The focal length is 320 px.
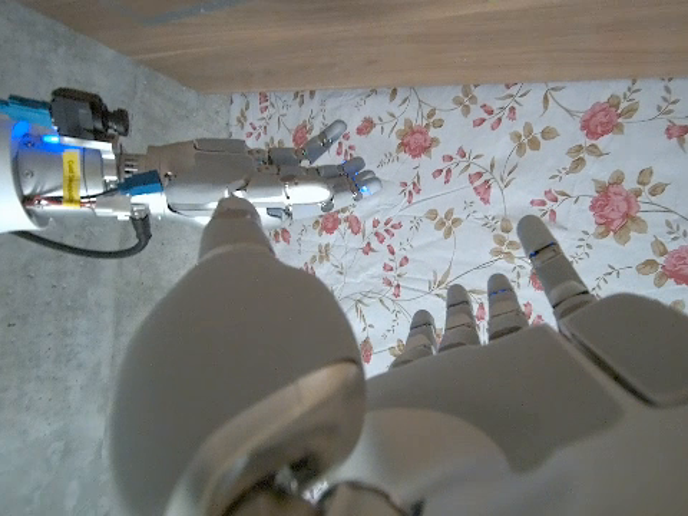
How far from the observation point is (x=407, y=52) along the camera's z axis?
0.495m

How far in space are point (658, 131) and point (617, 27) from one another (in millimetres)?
140

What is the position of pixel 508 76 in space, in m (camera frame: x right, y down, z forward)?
(0.256, -0.258, 0.475)

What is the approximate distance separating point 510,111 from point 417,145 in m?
0.162

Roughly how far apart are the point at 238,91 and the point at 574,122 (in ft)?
2.536

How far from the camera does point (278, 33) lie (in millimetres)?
552

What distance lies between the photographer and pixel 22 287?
753mm

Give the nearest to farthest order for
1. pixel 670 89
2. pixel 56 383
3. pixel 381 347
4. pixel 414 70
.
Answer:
pixel 670 89, pixel 414 70, pixel 381 347, pixel 56 383

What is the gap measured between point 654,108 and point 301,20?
0.503 meters

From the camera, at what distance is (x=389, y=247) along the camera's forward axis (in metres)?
0.608

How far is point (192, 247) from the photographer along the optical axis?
1.021 metres

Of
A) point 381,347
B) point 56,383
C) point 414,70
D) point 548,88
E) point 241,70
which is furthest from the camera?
point 56,383

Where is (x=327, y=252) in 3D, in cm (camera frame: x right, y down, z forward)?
(-3.1, -0.9, 69.9)

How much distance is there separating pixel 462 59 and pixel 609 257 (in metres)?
0.340

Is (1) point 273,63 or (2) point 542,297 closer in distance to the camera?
(2) point 542,297

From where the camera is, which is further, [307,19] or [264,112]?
[264,112]

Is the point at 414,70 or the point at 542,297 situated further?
the point at 414,70

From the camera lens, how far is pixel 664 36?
32.2 cm

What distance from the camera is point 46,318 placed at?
0.793 meters

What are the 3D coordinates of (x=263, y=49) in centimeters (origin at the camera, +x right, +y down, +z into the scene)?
(-14.1, -34.6, 61.7)

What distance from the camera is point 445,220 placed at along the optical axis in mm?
542

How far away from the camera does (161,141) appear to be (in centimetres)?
92.1

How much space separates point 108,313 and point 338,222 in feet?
2.115
